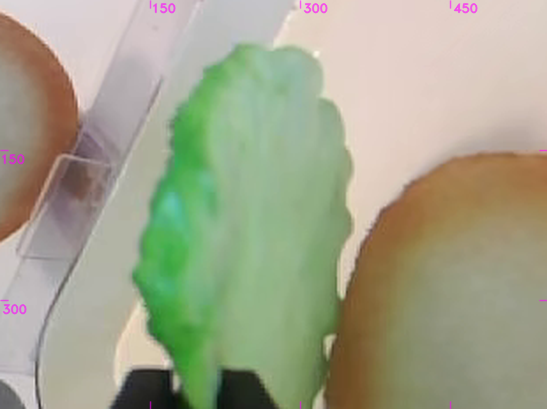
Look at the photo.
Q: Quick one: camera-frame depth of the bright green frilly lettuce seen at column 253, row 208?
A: 13 cm
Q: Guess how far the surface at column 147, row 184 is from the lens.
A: 26 cm
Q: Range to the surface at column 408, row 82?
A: 22 cm
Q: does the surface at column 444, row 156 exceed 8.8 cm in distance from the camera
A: Yes
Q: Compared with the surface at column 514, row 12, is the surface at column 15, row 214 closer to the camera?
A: No
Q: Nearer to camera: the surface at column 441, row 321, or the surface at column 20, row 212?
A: The surface at column 441, row 321
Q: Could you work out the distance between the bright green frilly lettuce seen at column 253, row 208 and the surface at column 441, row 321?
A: 7 cm
